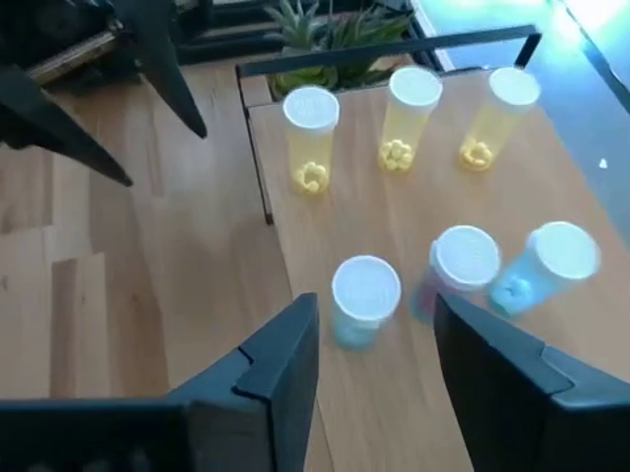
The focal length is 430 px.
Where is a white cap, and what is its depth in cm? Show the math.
Location: (463, 248)
Edges: (442, 281), (489, 234)
Size in the image = √((489 − 442)² + (281 − 234)²) = 66 px
Real size ≈ 2.8 cm
Depth = focal length × real size ÷ size in the image = 430 × 2.8 ÷ 66 = 18.2 cm
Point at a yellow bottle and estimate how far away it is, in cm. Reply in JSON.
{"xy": [513, 85], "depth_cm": 21.4}
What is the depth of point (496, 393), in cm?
7.4
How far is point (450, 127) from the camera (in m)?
0.276
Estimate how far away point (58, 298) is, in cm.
35.5
